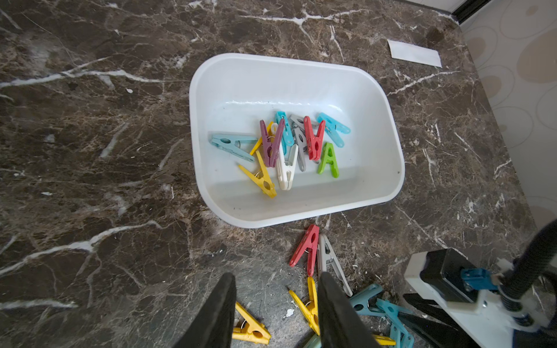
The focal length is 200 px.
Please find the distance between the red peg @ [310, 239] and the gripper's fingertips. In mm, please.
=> The red peg @ [310, 239] is located 152 millimeters from the end effector's fingertips.
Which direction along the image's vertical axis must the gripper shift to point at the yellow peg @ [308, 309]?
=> To point straight at the yellow peg @ [308, 309], the robot's hand shifts in its camera picture down.
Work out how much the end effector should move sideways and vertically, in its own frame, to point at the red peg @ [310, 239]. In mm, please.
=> The in-plane displacement from the gripper axis to the red peg @ [310, 239] amounts to 43 millimeters to the right and 88 millimeters down.
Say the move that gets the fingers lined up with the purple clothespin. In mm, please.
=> Relative to where the gripper currently aims, the purple clothespin lies 7 millimeters to the left and 11 millimeters up.
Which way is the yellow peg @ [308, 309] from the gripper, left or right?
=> To center on the yellow peg @ [308, 309], the arm must translate right.
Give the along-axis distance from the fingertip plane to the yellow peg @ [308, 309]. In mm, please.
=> Measured along the approach axis, the fingertips are short of the yellow peg @ [308, 309] by 72 millimeters.
